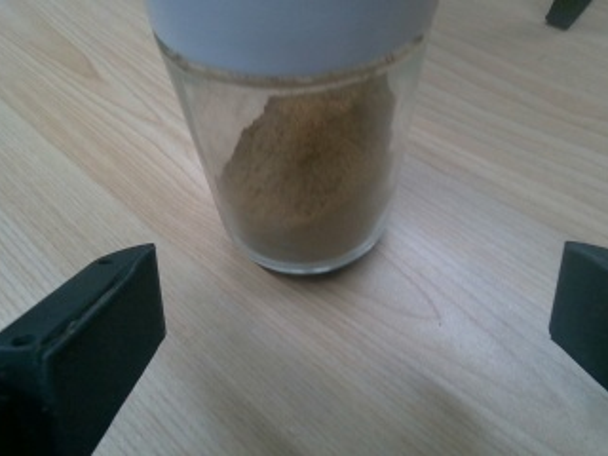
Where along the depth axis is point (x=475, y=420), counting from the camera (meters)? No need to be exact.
Around 0.13 meters.
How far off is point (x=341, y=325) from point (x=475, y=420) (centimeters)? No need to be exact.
Somewhere around 5 centimeters.
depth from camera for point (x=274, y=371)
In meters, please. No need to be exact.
Point (x=274, y=371) sits about 0.14 meters away.
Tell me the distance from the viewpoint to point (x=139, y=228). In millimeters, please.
Roughly 179 millimeters from the viewpoint.
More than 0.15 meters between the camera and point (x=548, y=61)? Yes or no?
yes
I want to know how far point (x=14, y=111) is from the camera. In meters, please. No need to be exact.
About 0.23 meters from the camera.
